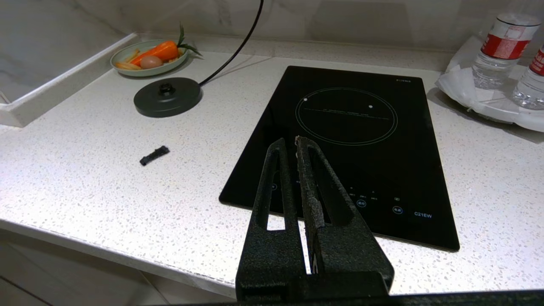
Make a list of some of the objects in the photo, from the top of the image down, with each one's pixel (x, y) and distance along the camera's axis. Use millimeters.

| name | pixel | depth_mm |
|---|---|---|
| plastic water bottle | [512, 30] | 459 |
| orange carrot | [166, 50] | 698 |
| green plate | [123, 54] | 737 |
| brown egg | [147, 62] | 667 |
| french fry | [121, 65] | 691 |
| white tray | [457, 82] | 507 |
| black plastic part | [167, 97] | 573 |
| black induction cooktop | [375, 132] | 482 |
| black plastic part | [162, 150] | 475 |

